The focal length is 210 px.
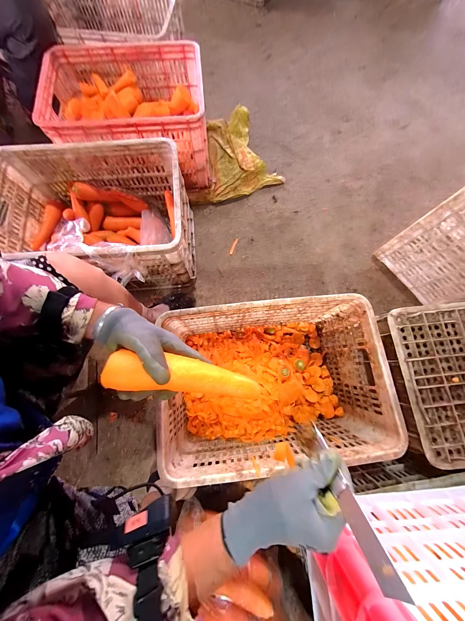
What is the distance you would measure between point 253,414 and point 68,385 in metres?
0.440

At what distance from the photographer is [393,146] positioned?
0.966 metres

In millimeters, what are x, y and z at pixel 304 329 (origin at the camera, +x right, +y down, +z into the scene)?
(247, 66, 722)

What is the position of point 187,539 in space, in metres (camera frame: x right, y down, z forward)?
(-0.051, 0.258, 0.238)

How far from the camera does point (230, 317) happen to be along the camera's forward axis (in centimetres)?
58.4

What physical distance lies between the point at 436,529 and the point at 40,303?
68.6 centimetres

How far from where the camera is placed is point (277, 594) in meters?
0.493

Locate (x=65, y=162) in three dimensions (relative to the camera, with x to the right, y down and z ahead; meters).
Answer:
(-0.495, -0.438, 0.623)

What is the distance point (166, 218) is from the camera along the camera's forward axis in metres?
0.821

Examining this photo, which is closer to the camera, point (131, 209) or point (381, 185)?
point (131, 209)

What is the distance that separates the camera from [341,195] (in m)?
0.901

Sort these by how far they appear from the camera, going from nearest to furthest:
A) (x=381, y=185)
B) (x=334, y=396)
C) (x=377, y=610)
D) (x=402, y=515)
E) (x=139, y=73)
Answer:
1. (x=377, y=610)
2. (x=402, y=515)
3. (x=334, y=396)
4. (x=139, y=73)
5. (x=381, y=185)

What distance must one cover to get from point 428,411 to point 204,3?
2.216 metres

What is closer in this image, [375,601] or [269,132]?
[375,601]

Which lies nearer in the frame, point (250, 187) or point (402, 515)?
point (402, 515)

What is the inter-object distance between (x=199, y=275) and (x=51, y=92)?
75.9 cm

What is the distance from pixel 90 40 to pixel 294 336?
1196 mm

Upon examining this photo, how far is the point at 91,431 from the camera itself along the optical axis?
0.275 metres

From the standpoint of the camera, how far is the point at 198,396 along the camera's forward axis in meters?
0.632

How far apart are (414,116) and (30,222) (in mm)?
1670

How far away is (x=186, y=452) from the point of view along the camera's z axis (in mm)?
524

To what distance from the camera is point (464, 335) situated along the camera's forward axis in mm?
497

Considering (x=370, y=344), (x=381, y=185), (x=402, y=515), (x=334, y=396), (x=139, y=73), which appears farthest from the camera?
(x=381, y=185)
